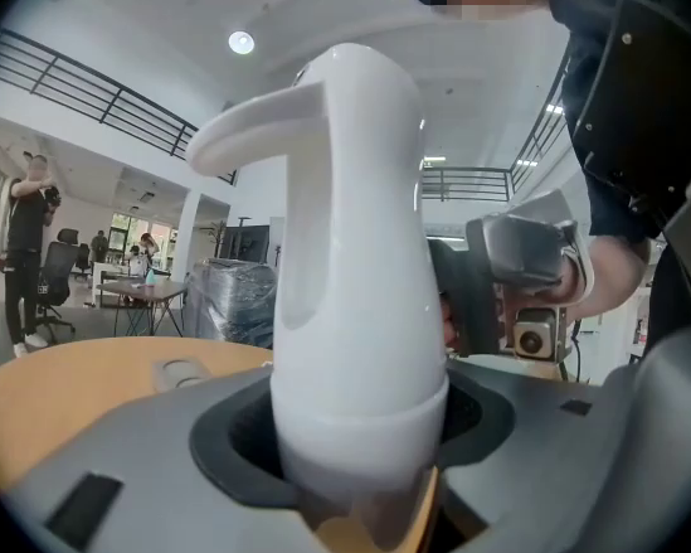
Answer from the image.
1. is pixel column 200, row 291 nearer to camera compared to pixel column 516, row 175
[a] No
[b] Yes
b
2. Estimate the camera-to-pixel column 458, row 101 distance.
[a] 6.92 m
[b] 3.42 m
b
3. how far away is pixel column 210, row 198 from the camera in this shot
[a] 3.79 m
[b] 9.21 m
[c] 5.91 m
a
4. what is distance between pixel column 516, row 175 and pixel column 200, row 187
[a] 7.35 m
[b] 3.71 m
a
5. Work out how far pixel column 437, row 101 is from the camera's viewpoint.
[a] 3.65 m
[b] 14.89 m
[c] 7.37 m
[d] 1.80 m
a
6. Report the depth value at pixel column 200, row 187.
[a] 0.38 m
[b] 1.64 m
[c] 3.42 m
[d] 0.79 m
c
